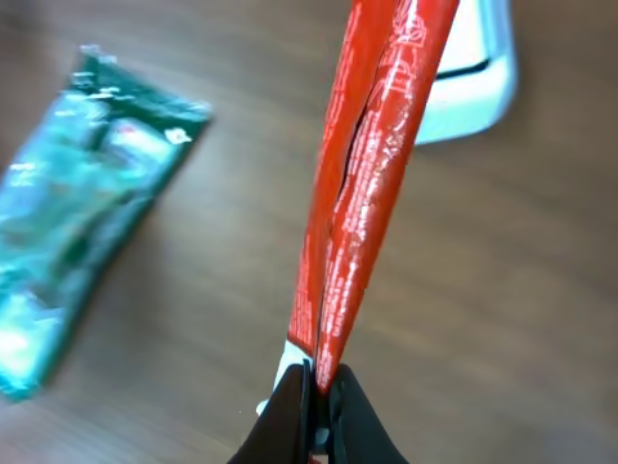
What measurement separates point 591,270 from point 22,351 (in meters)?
0.473

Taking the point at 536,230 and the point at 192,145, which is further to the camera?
the point at 192,145

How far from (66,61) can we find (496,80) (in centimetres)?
39.9

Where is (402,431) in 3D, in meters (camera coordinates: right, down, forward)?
(0.073, 0.155, 0.323)

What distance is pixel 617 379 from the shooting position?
0.312m

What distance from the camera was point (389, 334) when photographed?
33.6cm

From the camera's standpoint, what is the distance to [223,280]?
1.177 feet

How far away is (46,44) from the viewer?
0.422 meters

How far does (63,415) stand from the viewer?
354 millimetres

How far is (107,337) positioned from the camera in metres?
0.361

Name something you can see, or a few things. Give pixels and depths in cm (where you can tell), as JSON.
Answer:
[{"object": "green package", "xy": [53, 221], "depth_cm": 34.5}, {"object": "white scanner", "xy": [475, 71], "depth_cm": 29.8}, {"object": "thin red packet", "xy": [370, 168]}]

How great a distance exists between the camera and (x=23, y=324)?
1.170ft

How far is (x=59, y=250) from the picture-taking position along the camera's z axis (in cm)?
34.7

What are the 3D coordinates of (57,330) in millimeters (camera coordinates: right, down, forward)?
(-211, 83, 354)

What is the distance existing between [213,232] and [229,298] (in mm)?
59

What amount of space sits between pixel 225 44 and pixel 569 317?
0.386 metres

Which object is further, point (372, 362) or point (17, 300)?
point (17, 300)

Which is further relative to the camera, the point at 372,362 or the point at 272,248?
the point at 272,248
